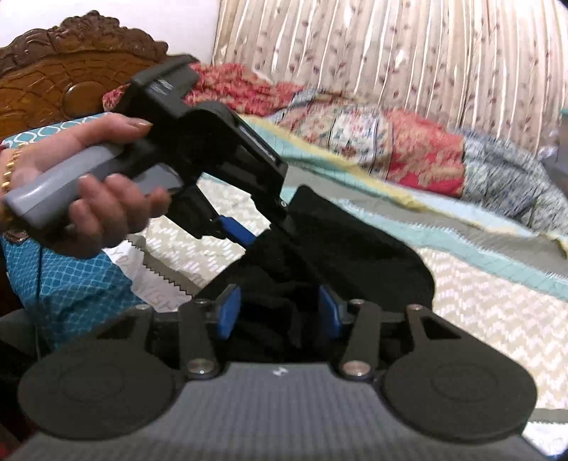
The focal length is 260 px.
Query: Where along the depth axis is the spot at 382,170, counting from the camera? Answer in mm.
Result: 685 mm
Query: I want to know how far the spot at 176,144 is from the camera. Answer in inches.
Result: 7 in
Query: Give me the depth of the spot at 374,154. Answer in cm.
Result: 68 cm
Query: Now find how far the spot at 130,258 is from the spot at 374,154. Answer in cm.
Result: 64 cm
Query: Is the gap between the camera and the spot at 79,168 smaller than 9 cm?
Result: Nope
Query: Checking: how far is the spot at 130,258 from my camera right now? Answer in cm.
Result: 35 cm
